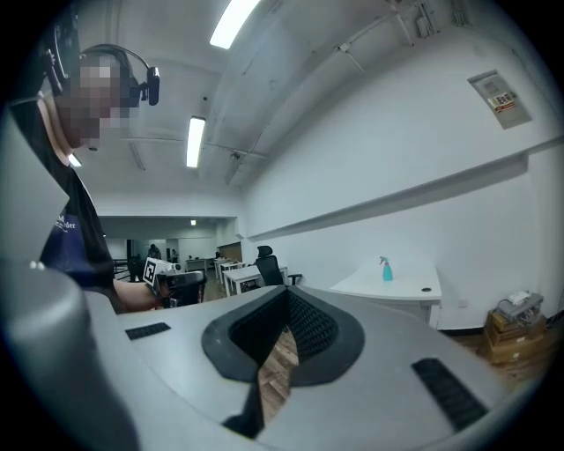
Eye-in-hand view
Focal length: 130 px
Prompt: Is the surface at x=388, y=181 or is the surface at x=274, y=268 the farther one from the camera?
Response: The surface at x=274, y=268.

Prompt: Locate the spray bottle with one point.
Response: x=386, y=270

